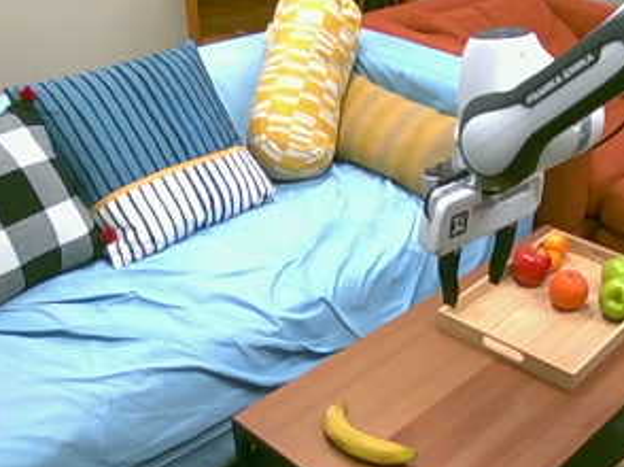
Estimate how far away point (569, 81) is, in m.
0.788
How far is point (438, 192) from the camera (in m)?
0.993
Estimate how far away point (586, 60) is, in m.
0.771
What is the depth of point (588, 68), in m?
0.773
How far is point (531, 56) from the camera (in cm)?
92.1
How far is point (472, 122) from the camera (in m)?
0.866
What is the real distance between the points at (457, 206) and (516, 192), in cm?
11.7
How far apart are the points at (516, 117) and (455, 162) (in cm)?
19.0
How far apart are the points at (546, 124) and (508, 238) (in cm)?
32.0
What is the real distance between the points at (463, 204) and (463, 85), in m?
0.139
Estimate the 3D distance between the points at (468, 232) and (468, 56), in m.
0.213
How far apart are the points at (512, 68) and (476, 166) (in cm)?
13.5
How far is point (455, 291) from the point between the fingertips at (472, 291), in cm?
5.6
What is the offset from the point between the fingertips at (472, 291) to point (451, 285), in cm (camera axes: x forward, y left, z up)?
-5.6, 3.2, 0.6
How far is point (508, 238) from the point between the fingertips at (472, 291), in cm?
8.6
